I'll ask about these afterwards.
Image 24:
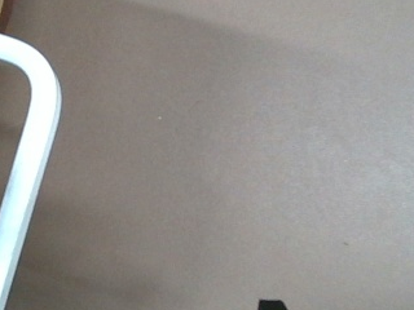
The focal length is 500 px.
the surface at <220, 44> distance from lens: 29.4 cm
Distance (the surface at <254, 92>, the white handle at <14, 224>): 18.5 cm
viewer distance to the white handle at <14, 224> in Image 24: 13.7 cm
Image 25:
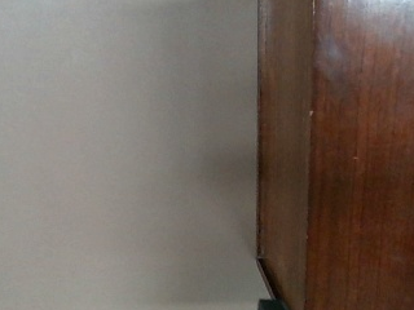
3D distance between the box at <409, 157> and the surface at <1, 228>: 47.8 cm
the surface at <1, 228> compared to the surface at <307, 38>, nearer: the surface at <307, 38>
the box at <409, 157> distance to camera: 42.3 cm
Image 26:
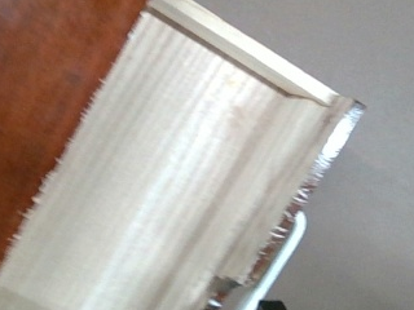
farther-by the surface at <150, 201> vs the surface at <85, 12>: 12.2 cm
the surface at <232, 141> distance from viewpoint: 38.7 cm
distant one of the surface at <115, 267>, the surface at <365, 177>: the surface at <365, 177>
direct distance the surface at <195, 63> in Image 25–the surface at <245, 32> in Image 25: 6.7 cm
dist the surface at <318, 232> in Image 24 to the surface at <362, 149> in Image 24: 5.3 cm
